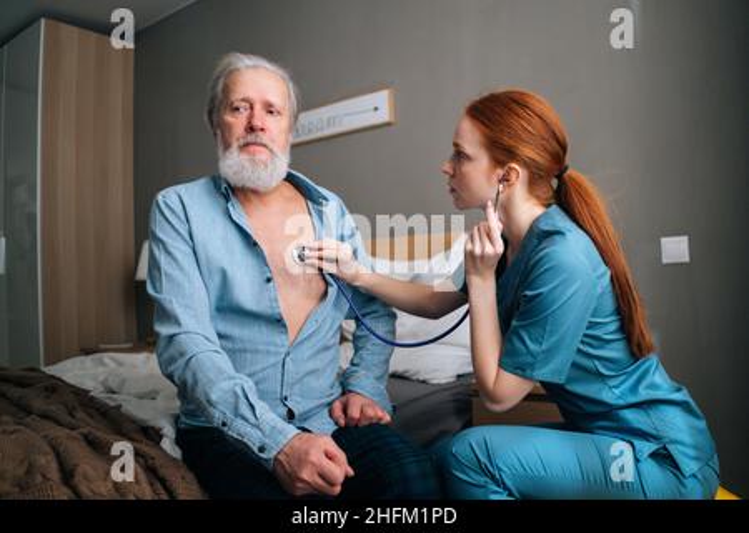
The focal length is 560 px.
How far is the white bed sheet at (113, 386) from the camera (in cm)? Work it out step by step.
Opposite edges: (44, 367), (180, 459)
Actual size ~ 43.9 cm
Apparent size = sqrt((180 - 44)**2 + (459 - 367)**2) = 164 px
Depth = focal length * actual size / apparent size = 560 * 43.9 / 164 = 149.9 cm
